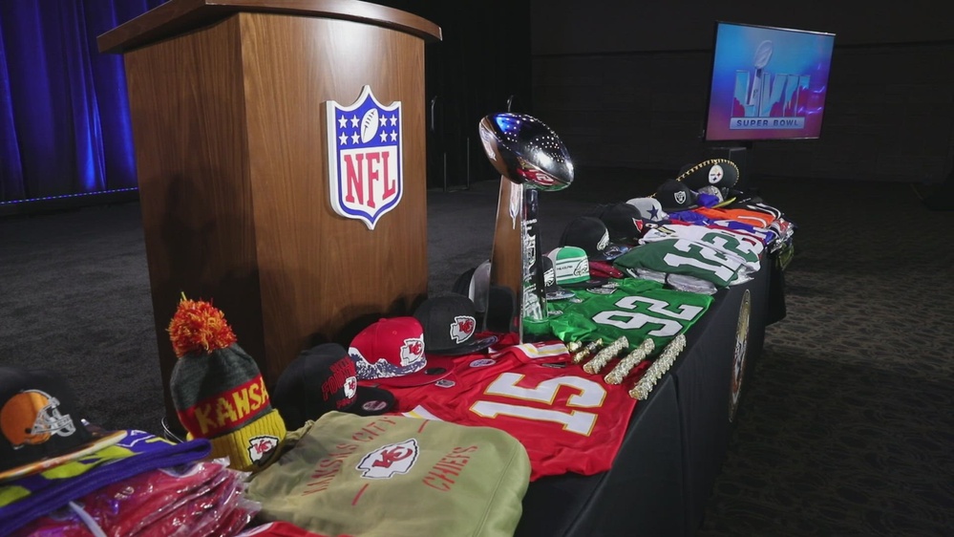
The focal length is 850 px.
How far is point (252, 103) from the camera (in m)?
1.76
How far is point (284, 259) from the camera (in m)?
1.89
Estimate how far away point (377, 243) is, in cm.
212.6
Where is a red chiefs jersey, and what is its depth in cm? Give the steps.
Pixel: (532, 406)
Opposite edges: (389, 389), (625, 427)
Size in the image = √((625 - 389)² + (427 - 389)²) = 239 px
Real size ≈ 51.2 cm
Depth = focal length · real size / size in the image = 850 · 51.2 / 239 = 182.1 cm
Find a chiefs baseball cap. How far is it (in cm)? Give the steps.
Pixel: (325, 387)
Opposite edges: (275, 385), (393, 395)
Size in the image = √((393 - 275)² + (395 - 385)²) = 118 px
Real size ≈ 23.6 cm
Depth = focal length · real size / size in the image = 850 · 23.6 / 118 = 170.0 cm
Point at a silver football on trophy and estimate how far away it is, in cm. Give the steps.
Pixel: (526, 151)
Opposite edges: (480, 119), (572, 182)
Size in the image = √((572 - 480)² + (182 - 119)²) = 112 px
Real size ≈ 25.6 cm
Depth = focal length · real size / size in the image = 850 · 25.6 / 112 = 194.3 cm
